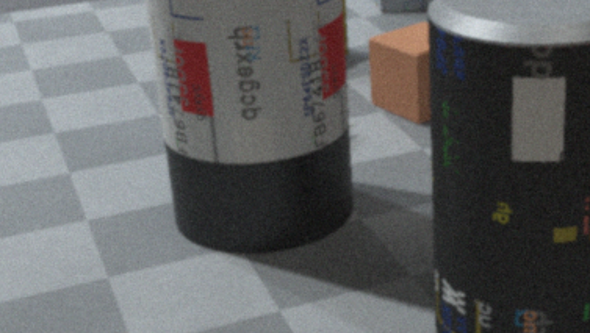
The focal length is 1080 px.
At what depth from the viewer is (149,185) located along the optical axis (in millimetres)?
501

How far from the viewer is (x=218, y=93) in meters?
0.41

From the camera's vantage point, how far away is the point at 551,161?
302mm

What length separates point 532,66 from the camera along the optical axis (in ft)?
0.95
